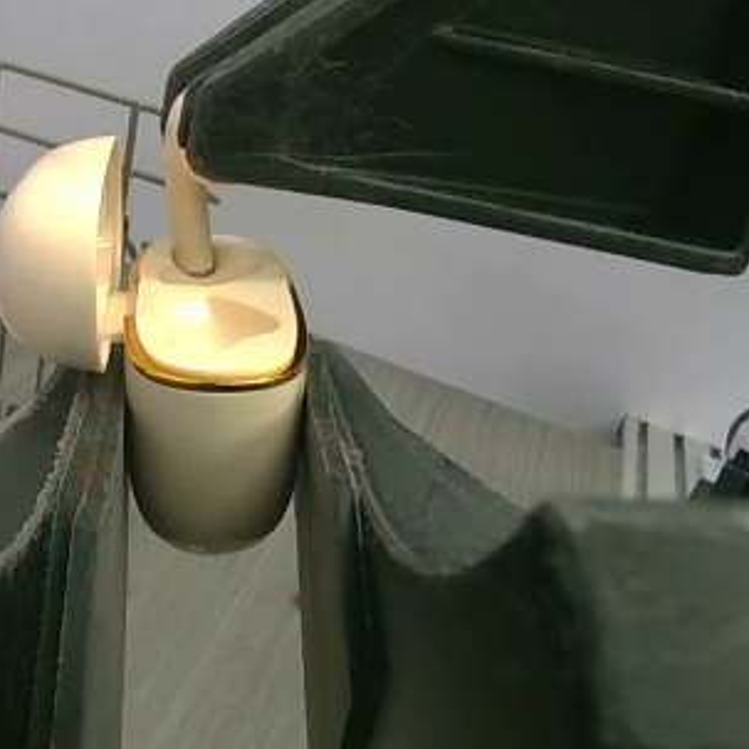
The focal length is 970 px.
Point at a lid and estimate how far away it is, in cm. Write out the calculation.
Position in the image: (63, 221)
Edge pixels: (56, 149), (56, 362)
Apparent span = 362 − 149 = 213 px
Real span ≈ 2.6 cm
Distance from the camera = focal length × real span / apparent span = 970 × 2.6 / 213 = 11.8 cm
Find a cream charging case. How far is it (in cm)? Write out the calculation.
Position in the image: (216, 344)
Edge pixels: (46, 157), (288, 495)
Apparent span = √((288 − 46)² + (495 − 157)²) = 416 px
Real span ≈ 5.1 cm
Distance from the camera = focal length × real span / apparent span = 970 × 5.1 / 416 = 11.9 cm
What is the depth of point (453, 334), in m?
0.854
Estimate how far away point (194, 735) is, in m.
0.445
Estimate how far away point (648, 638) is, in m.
0.032
